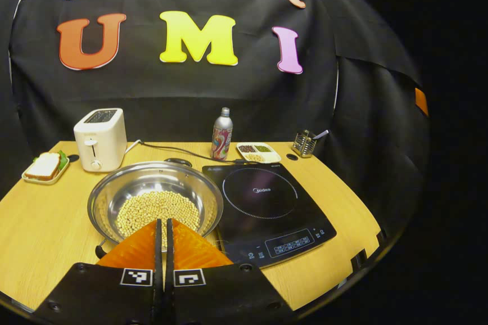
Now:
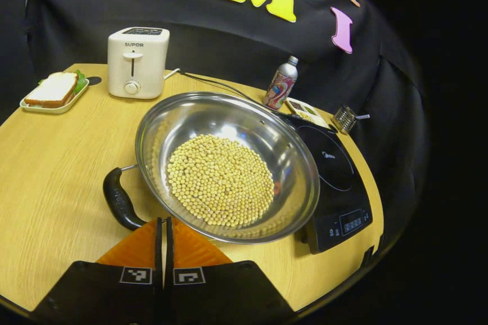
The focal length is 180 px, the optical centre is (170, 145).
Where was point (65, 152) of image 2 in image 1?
[55, 211]
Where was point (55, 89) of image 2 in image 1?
[45, 167]
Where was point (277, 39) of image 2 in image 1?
[223, 89]
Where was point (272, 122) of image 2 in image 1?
[194, 177]
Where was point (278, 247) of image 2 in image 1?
hidden
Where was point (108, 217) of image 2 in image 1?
[79, 249]
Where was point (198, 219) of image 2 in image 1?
hidden
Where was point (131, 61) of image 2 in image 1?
[91, 146]
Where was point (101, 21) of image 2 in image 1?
[73, 102]
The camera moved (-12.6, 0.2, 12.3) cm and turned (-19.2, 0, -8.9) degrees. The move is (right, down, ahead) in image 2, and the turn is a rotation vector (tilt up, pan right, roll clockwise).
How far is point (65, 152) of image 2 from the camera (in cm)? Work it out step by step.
Same point in image 1: (55, 211)
Lens distortion: too large to triangulate
Depth by eye ≈ 25.0 cm
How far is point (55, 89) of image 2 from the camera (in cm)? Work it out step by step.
Same point in image 1: (45, 167)
Lens distortion: too large to triangulate
Depth by eye ≈ 30.5 cm
